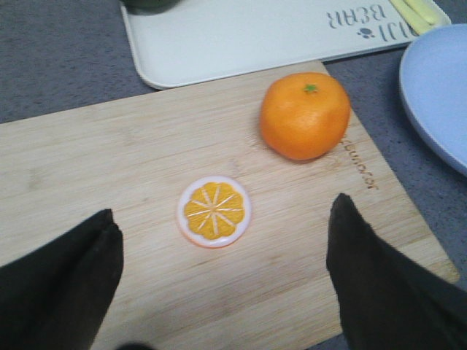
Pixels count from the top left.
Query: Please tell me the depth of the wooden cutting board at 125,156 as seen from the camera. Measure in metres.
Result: It's 0.296 m away.
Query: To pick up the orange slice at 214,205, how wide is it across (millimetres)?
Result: Roughly 56 mm.
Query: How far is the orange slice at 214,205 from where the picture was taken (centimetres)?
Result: Maybe 27.6 cm.
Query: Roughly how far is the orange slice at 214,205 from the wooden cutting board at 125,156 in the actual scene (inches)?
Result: roughly 3.4 in
